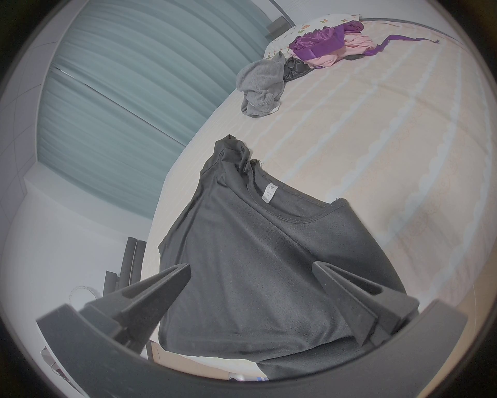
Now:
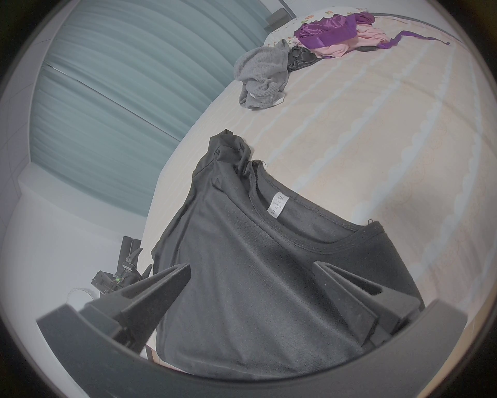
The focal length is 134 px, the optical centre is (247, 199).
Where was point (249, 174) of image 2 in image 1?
[248, 171]
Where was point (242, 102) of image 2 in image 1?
[244, 110]
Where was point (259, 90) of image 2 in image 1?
[257, 100]
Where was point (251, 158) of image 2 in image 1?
[250, 158]
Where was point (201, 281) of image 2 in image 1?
[206, 262]
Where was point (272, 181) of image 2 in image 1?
[265, 175]
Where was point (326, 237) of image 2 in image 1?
[305, 214]
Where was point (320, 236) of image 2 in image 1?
[301, 213]
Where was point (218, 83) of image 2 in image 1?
[221, 89]
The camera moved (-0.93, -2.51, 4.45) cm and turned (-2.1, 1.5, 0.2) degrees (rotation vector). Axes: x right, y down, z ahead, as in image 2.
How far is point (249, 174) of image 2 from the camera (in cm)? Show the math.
Same point in image 1: (248, 171)
Lens distortion: small
Corrected for the turn = (248, 171) rotated by (2.1, -1.5, -0.2) degrees = (244, 166)
Parallax in y = 166 - 174 = -8 px, too small to triangulate
Estimated depth ≈ 23.0 cm
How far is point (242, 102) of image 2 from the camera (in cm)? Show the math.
Same point in image 1: (244, 110)
Lens distortion: too large to triangulate
Estimated depth ≈ 38.8 cm
